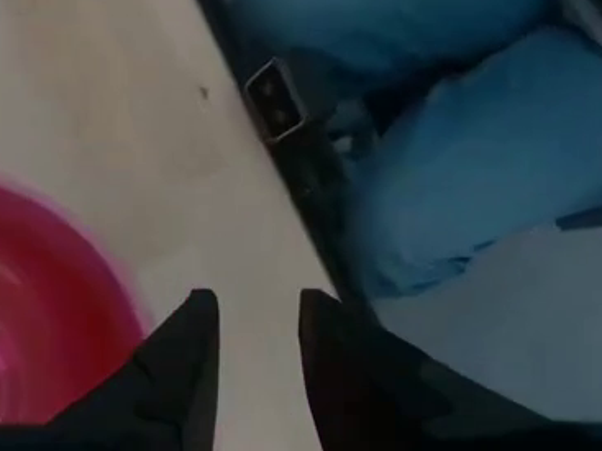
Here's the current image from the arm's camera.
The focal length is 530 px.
The camera depth at point (122, 74) is 0.316 m.
From the lens, point (558, 87) is about 0.615 m away.
Along the camera's viewing axis, point (100, 50) is 0.311 m out.
distance from point (122, 74) to point (256, 369) is roughly 0.201 m
The vector from point (338, 289) to point (456, 123) has a length of 0.302 m.
Point (456, 123) appears at a camera distance of 0.591 m.
Point (256, 369) sits 0.328 m from the camera.
The photo places point (366, 310) at a depth of 0.376 m.
